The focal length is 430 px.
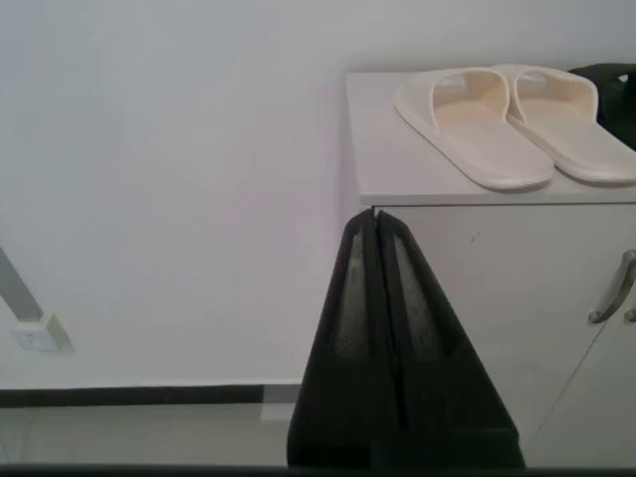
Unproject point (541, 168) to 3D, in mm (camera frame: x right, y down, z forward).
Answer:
(190, -59, 355)

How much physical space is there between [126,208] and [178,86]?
23.4cm

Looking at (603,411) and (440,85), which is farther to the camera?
(603,411)

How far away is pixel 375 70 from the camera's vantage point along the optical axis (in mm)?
600

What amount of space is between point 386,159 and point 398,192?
0.188 feet

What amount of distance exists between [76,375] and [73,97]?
678 millimetres

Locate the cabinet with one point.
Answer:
[514,285]

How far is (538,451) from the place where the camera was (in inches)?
26.48

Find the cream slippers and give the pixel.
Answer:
(521,119)

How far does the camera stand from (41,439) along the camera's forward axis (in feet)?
3.330

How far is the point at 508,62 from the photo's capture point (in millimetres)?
600

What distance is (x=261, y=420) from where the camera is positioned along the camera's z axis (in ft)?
3.401

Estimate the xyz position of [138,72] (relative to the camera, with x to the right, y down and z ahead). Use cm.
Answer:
(-24.6, -22.7, 59.6)

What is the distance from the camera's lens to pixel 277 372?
1.014 meters

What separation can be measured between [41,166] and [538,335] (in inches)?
29.25

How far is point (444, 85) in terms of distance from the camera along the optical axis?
435 millimetres

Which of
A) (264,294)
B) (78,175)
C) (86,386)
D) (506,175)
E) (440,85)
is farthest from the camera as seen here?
(86,386)

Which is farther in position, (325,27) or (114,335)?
(114,335)

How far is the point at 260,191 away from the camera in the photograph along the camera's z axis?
2.324 ft
